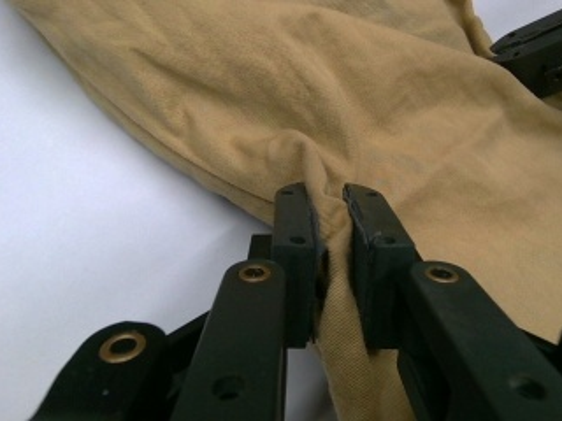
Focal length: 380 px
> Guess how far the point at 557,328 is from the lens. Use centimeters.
Around 10.1 cm.
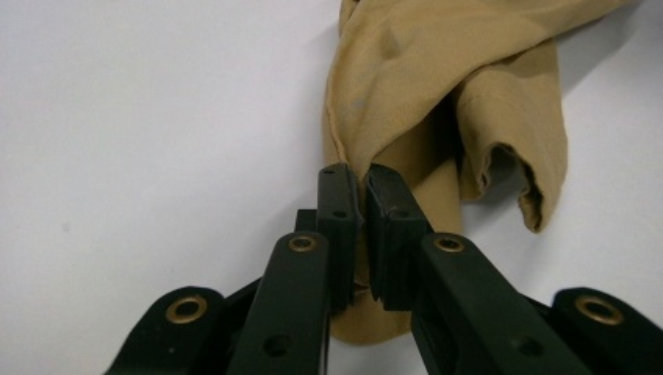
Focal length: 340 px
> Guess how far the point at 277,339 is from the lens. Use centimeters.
Around 5.0 cm.
